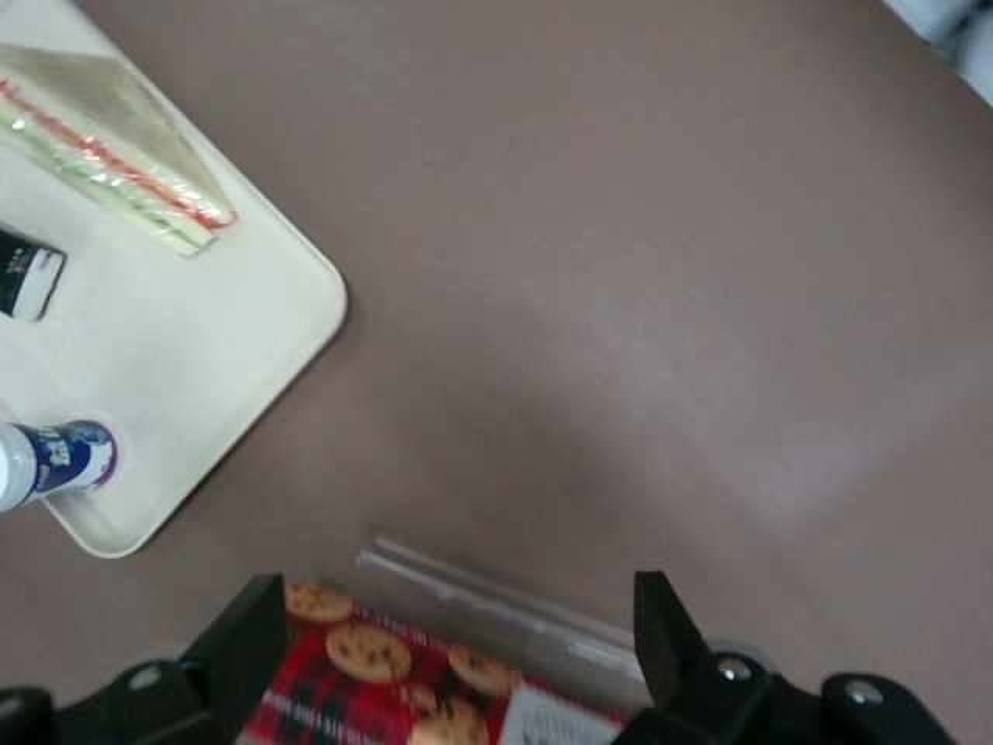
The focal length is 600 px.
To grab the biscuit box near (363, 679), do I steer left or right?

My answer: left.

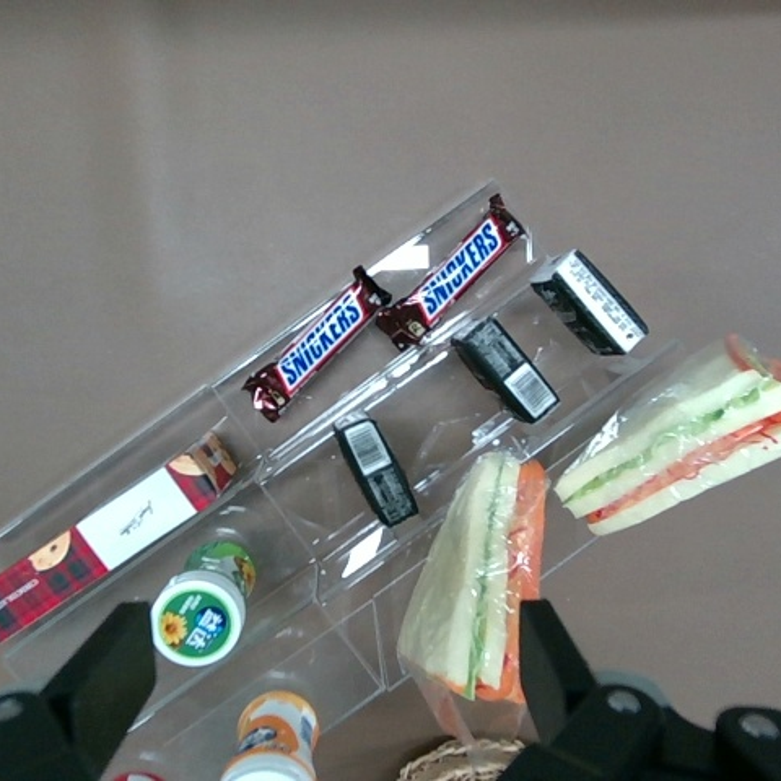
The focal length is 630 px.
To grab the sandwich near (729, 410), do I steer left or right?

My answer: right.

